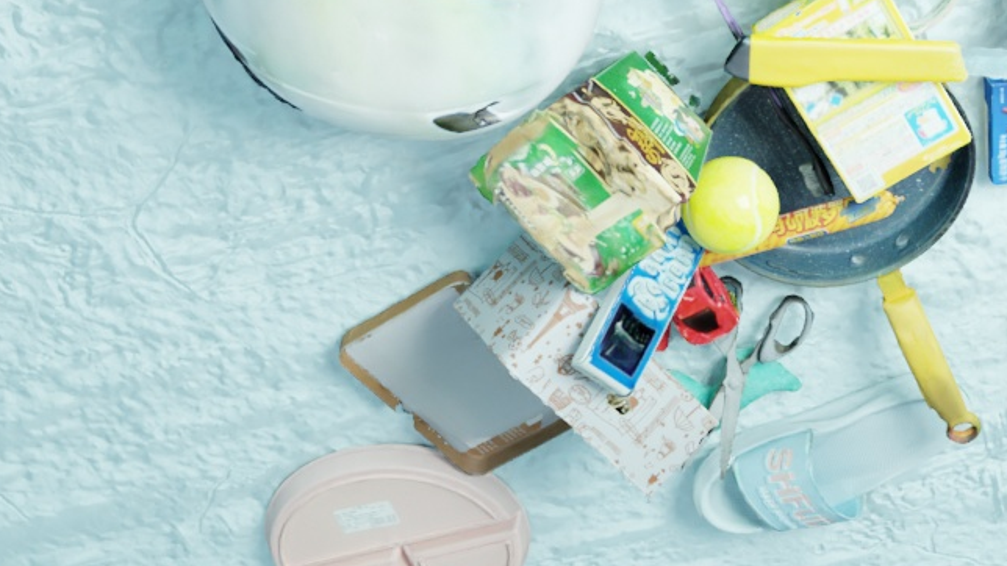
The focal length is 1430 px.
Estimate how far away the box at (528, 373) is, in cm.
108.6
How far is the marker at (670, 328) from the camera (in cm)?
108.1
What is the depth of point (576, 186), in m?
0.89
